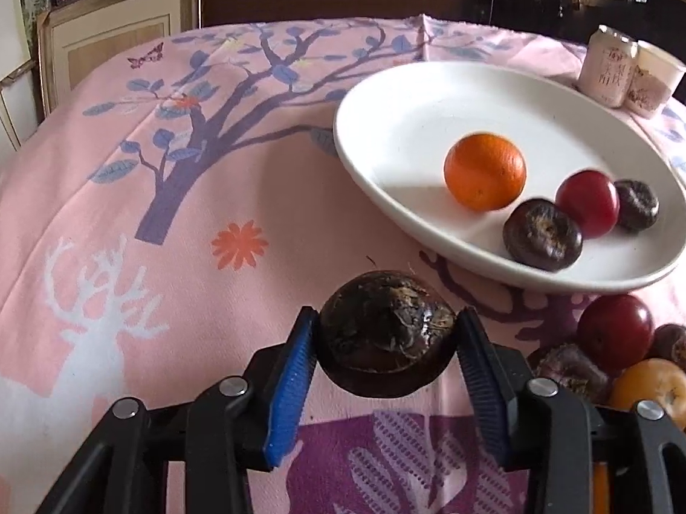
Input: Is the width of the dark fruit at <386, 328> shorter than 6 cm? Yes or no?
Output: yes
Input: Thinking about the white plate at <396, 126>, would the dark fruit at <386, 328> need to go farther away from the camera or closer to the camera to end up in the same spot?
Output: farther
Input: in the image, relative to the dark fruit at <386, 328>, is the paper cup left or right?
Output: right
